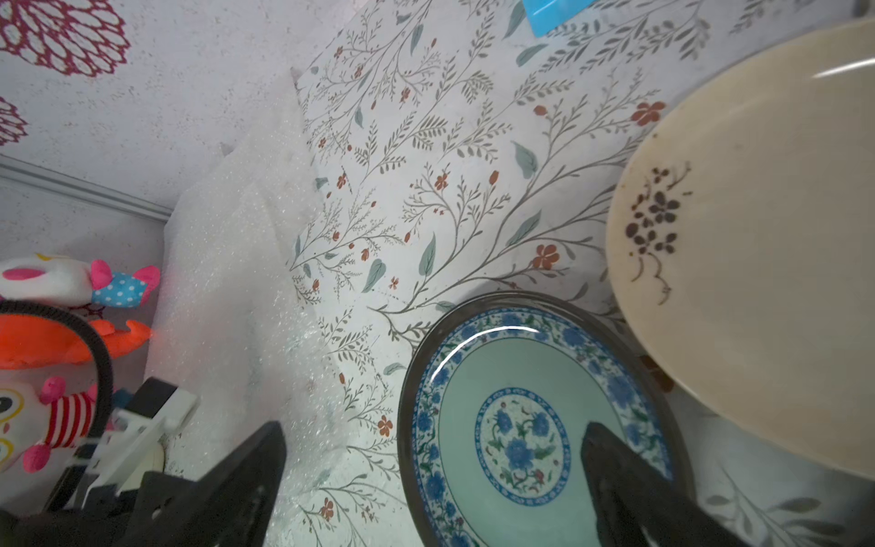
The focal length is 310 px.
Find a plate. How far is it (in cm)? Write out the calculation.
Pixel: (521, 371)
Opposite edges: (399, 422), (671, 415)
Size in the image = √((671 − 399)² + (422 − 415)²) = 272 px
Actual size ≈ 14.9 cm
Depth = focal length × actual size ÷ size in the image = 310 × 14.9 ÷ 272 = 17.0 cm
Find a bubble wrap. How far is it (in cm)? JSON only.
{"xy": [238, 344], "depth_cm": 41.1}
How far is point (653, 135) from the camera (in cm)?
14.9
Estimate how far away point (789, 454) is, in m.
0.116
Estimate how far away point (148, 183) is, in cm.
68.2
